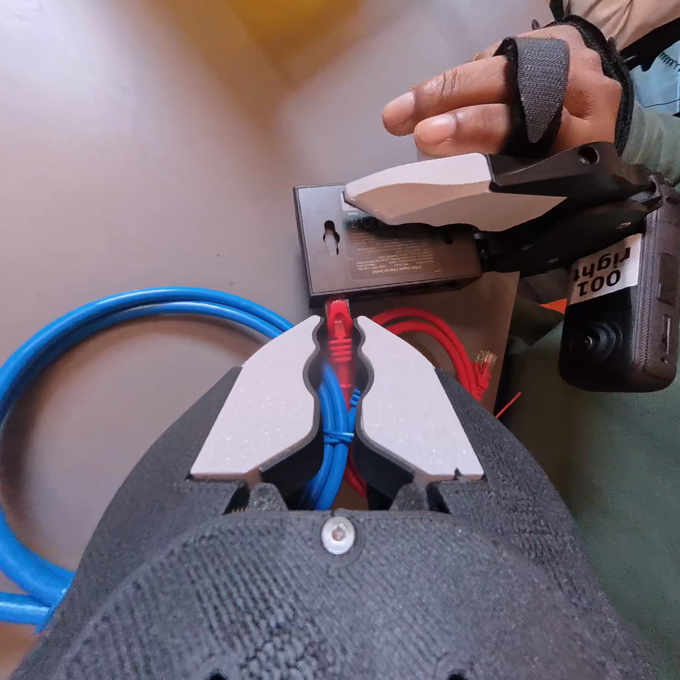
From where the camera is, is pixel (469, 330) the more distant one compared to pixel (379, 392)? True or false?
True.
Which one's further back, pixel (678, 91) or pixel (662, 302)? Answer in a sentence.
Pixel (678, 91) lies farther out.
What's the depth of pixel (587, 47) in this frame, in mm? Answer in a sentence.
I'd estimate 134 mm.
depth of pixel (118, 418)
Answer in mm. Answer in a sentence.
The camera is 119 mm from pixel (118, 418).
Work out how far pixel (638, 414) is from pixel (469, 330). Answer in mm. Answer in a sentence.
I'd say 132 mm.
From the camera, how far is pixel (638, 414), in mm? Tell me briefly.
215 mm.
